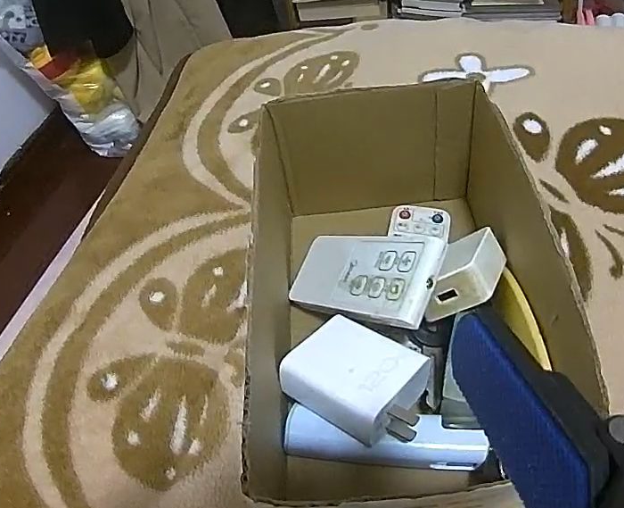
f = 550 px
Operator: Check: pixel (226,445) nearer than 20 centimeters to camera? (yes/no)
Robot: no
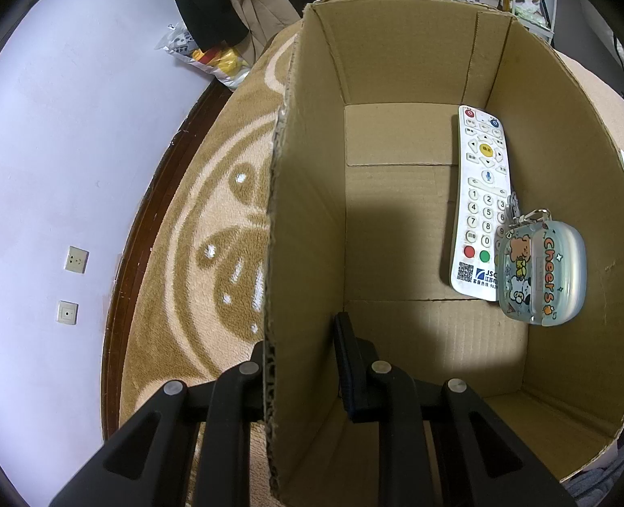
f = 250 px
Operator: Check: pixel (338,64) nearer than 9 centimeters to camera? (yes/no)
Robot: no
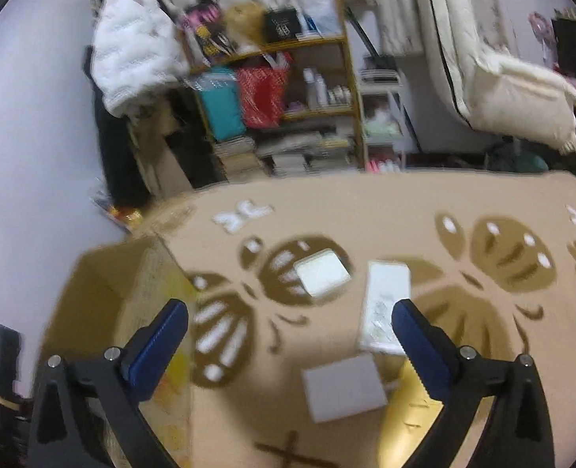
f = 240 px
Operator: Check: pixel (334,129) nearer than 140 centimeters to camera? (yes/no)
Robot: yes
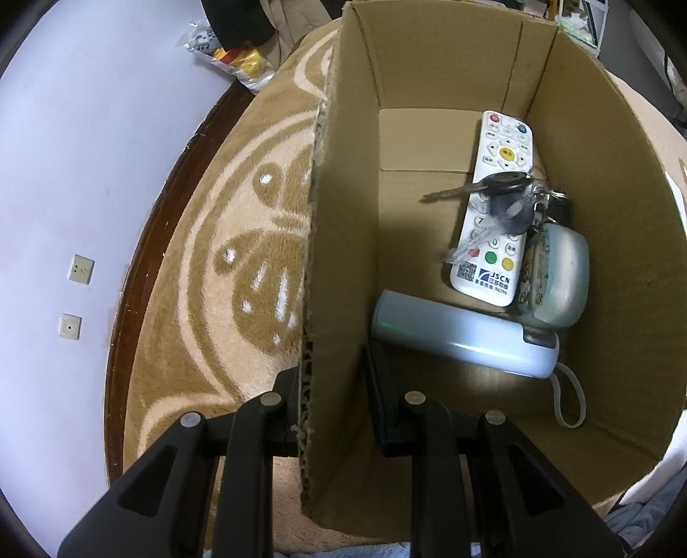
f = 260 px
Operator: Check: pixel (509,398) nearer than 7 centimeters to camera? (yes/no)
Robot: no
